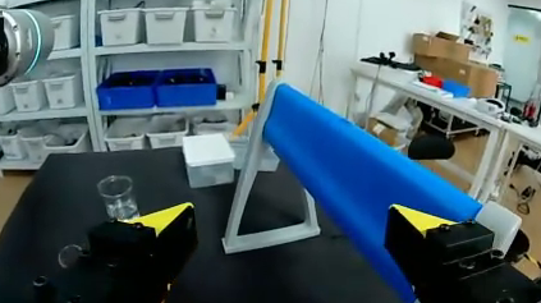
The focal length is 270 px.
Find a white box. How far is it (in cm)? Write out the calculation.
Pixel: (209, 157)
Endpoints: (185, 163), (235, 155)
Size in pixels = sqrt((235 - 185)**2 + (163 - 155)**2) = 51 px
Real size ~ 10.7 cm
Depth = focal length * real size / size in pixels = 270 * 10.7 / 51 = 56.6 cm
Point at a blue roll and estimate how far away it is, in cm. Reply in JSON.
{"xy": [345, 166], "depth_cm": 18.9}
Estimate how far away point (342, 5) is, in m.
2.578
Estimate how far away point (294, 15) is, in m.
2.405
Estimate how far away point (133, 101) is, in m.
1.554
